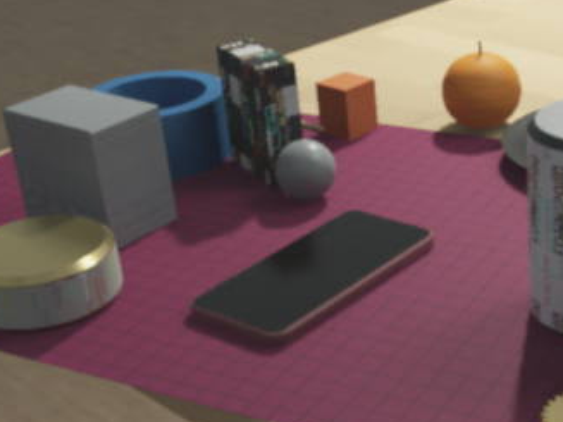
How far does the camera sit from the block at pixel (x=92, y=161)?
Approximately 0.717 meters.
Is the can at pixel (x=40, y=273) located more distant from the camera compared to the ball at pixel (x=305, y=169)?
No.
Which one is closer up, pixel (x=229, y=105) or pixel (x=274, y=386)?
Pixel (x=274, y=386).
